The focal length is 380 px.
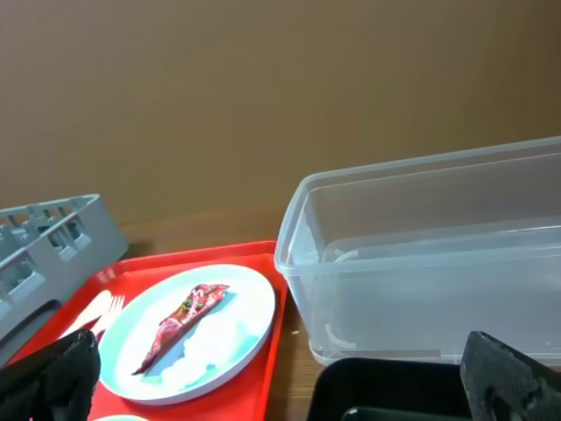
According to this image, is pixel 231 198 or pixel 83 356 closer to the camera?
pixel 83 356

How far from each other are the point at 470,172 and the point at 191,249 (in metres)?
0.39

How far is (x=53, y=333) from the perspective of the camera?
0.45m

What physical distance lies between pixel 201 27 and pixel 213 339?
427 millimetres

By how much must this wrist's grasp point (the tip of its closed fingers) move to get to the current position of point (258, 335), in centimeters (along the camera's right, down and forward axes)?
(-2.0, 8.2, 25.9)

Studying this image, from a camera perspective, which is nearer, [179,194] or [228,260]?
[228,260]

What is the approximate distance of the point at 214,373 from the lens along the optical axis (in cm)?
33.2

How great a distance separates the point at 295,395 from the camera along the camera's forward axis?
0.987 feet

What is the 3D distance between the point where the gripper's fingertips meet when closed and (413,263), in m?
0.17

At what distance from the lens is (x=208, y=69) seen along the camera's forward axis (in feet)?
1.86

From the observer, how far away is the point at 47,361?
0.245ft

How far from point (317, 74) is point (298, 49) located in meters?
0.04

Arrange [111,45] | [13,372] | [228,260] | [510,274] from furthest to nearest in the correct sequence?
[111,45] > [228,260] > [510,274] > [13,372]

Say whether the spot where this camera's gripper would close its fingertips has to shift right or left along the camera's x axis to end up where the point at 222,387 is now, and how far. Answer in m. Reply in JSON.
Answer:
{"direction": "left", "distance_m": 0.049}

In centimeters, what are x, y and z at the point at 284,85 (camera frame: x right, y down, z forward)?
(0.6, -18.3, 55.7)

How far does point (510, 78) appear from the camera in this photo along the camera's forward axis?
49.5 cm

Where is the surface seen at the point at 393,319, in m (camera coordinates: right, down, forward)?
(0.085, 0.082, 0.284)

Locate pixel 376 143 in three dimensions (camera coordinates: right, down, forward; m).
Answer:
(0.145, -0.101, 0.570)

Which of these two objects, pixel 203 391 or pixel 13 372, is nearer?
pixel 13 372

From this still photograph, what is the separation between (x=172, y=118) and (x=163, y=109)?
0.02 meters

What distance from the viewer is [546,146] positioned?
0.36 meters

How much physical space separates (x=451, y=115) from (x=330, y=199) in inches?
9.67

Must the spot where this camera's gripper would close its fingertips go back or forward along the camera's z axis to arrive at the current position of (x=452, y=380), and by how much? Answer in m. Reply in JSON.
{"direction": "forward", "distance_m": 0.145}

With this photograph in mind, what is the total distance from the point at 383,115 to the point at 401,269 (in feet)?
1.16

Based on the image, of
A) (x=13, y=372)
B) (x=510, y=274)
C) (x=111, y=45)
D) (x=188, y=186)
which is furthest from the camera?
(x=188, y=186)

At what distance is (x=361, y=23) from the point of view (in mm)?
499

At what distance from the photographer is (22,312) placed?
0.44 metres
